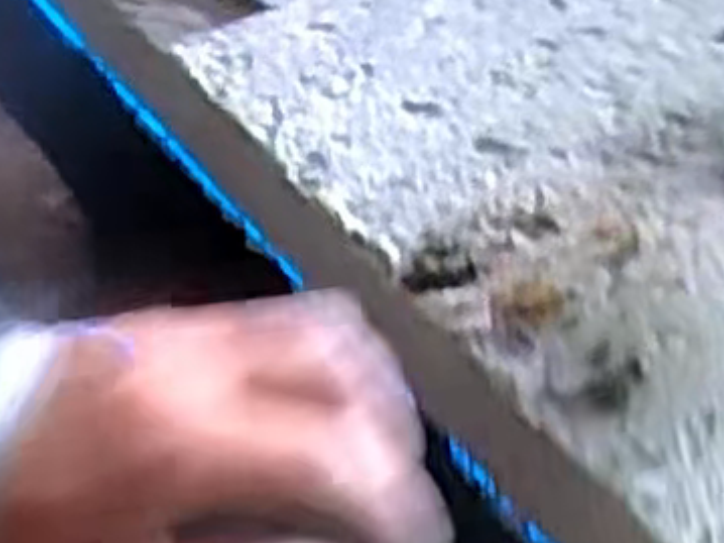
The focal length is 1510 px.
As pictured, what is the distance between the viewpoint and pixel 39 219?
0.804m

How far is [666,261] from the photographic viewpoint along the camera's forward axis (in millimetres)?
579

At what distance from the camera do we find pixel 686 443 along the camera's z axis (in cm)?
51.5

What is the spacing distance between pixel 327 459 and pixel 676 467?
0.165 m

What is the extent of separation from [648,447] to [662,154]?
0.153 metres

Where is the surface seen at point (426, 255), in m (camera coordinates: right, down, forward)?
(0.024, -0.006, 0.574)

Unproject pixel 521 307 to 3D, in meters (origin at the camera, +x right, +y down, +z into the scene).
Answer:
(0.057, 0.013, 0.563)

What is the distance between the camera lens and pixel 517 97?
646 mm

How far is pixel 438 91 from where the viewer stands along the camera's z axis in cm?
65.1

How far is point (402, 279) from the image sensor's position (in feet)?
1.869

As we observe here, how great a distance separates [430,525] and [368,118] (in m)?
0.261

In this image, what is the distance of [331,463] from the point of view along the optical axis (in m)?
0.384

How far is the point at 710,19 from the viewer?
2.257ft

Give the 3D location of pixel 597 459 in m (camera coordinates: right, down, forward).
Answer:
(0.076, 0.061, 0.509)

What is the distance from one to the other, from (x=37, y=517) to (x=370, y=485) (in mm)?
86

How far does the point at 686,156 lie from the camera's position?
62.1 centimetres

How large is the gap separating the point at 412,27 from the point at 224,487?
0.355 m

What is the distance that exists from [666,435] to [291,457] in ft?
0.594
